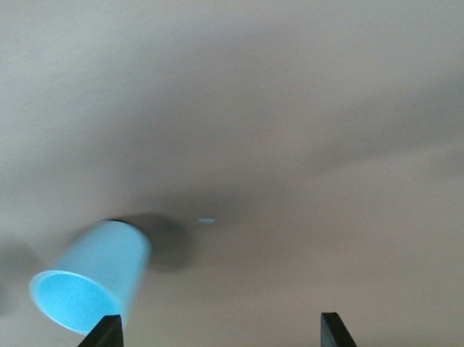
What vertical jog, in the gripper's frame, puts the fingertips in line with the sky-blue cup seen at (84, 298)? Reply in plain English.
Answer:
The up/down offset of the sky-blue cup seen at (84, 298) from the tool axis, in the gripper frame, is 4.7 centimeters down.
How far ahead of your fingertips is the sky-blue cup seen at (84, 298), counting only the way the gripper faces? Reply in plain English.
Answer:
The along-axis distance from the fingertips to the sky-blue cup seen at (84, 298) works out to 12.9 centimeters.
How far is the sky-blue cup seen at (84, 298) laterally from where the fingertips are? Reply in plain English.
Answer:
Seen from the wrist camera, the sky-blue cup seen at (84, 298) is offset from the fingertips by 13.1 centimeters to the left.
